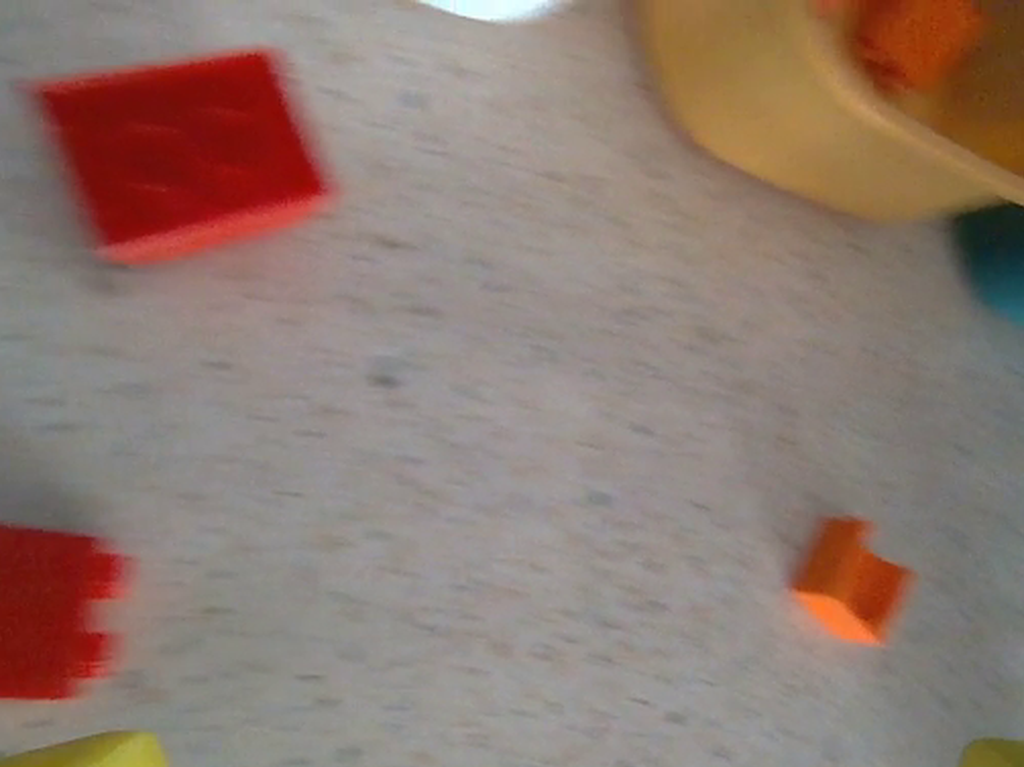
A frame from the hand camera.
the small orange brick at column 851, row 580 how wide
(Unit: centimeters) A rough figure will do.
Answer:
About 4 centimeters
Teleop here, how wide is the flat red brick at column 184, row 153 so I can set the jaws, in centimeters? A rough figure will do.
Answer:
About 4 centimeters
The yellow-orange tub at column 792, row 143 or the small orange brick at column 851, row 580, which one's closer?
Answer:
The yellow-orange tub
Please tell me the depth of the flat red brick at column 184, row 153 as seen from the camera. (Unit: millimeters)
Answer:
About 154 millimeters
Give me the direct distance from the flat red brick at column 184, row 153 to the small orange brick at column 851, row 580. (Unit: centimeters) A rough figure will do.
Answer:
About 23 centimeters
